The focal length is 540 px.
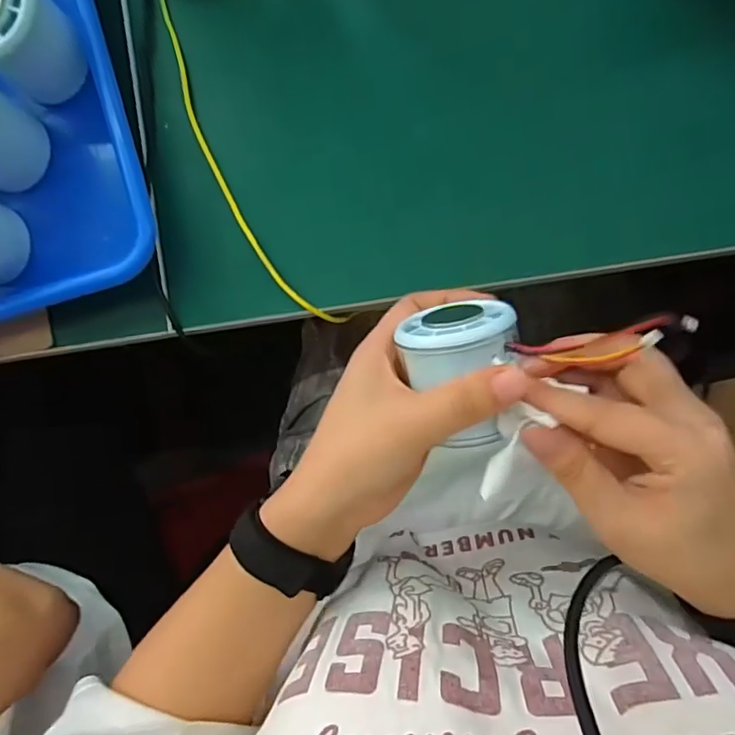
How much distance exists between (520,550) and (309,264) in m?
0.259

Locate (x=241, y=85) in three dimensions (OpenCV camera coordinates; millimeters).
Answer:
(-84, -184, 366)

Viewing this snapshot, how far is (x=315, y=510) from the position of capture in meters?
0.261

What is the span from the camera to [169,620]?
0.301 m

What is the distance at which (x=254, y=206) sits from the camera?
0.402 m

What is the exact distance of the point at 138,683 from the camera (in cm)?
28.9

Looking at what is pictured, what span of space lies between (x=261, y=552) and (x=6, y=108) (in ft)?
0.946

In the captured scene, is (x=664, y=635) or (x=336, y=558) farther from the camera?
(x=336, y=558)

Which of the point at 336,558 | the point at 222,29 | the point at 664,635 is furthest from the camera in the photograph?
the point at 222,29

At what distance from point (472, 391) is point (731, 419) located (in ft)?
1.033

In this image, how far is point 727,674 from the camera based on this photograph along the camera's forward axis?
0.213m

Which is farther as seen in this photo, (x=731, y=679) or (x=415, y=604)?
(x=415, y=604)

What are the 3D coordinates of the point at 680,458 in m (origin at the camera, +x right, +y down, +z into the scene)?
(0.124, 0.037, 0.216)

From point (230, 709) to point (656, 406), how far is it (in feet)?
0.917

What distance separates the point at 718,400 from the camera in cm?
43.6

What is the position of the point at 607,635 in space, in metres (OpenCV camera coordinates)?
(0.109, 0.122, 0.241)

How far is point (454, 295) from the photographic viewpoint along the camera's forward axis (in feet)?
0.954

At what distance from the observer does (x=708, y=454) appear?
0.698 feet

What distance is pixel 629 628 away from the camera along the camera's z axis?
0.794 feet

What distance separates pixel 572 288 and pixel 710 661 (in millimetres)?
327

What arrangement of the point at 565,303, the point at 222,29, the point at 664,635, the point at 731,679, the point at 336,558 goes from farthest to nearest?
the point at 565,303 → the point at 222,29 → the point at 336,558 → the point at 664,635 → the point at 731,679

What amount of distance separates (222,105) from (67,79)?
0.300ft

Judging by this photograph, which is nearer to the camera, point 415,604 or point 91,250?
point 415,604
